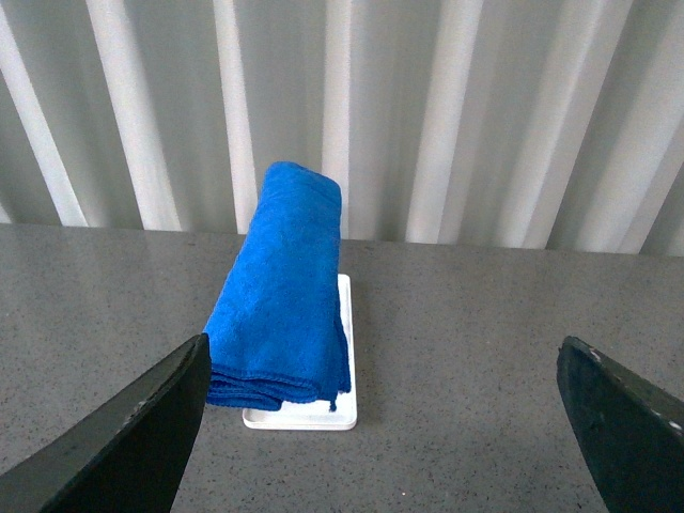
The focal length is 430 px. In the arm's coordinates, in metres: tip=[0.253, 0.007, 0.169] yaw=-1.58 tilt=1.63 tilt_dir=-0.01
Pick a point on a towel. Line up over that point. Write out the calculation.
Towel: at (274, 330)
Spot straight below the gripper: below the picture
Offset right in the picture ≈ -0.055 m
Offset up in the picture ≈ 0.179 m
Picture right, in the arm's axes = (cos(yaw), sin(yaw)) = (cos(-1.58), sin(-1.58)) = (-0.009, -1.000)
Picture up, in the arm's axes = (-sin(yaw), cos(yaw)) = (1.000, -0.009)
Move = offset right × picture right + offset up × picture up = -0.055 × (-0.009, -1.000) + 0.179 × (1.000, -0.009) = (0.179, 0.053) m
Target = tip + move = (0.253, 0.007) + (0.179, 0.053) = (0.432, 0.060) m
Length of the move = √(0.179² + 0.053²) = 0.187 m
Lined up already (within 0.02 m)? 0.187 ≥ 0.02, so no
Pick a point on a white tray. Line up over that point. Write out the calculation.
White tray: at (314, 416)
Spot straight below the gripper: below the picture
Offset right in the picture ≈ -0.027 m
Offset up in the picture ≈ 0.217 m
Picture right, in the arm's axes = (cos(yaw), sin(yaw)) = (cos(-1.58), sin(-1.58)) = (-0.009, -1.000)
Picture up, in the arm's axes = (-sin(yaw), cos(yaw)) = (1.000, -0.009)
Move = offset right × picture right + offset up × picture up = -0.027 × (-0.009, -1.000) + 0.217 × (1.000, -0.009) = (0.217, 0.025) m
Target = tip + move = (0.253, 0.007) + (0.217, 0.025) = (0.470, 0.032) m
Length of the move = √(0.217² + 0.025²) = 0.218 m
Lined up already (within 0.02 m)? 0.218 ≥ 0.02, so no
